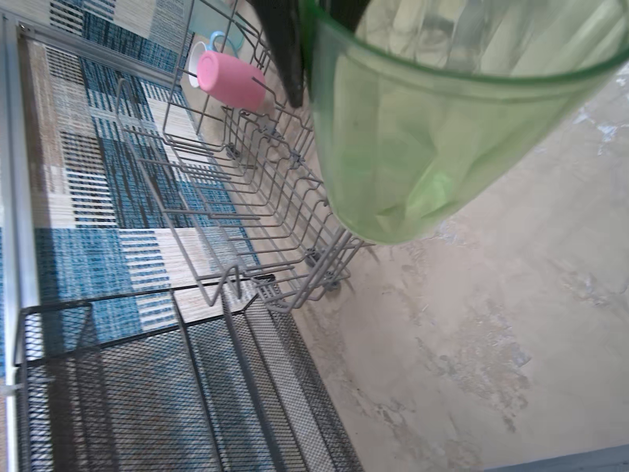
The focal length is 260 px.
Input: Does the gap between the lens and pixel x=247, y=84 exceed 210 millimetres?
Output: yes
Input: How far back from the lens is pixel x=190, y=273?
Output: 531 millimetres
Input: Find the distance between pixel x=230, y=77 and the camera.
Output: 446 millimetres
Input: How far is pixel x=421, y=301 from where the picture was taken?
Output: 371 millimetres
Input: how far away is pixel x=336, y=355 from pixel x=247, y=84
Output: 478 millimetres
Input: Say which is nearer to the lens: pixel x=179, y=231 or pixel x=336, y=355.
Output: pixel x=336, y=355
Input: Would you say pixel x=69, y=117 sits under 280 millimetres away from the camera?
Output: no
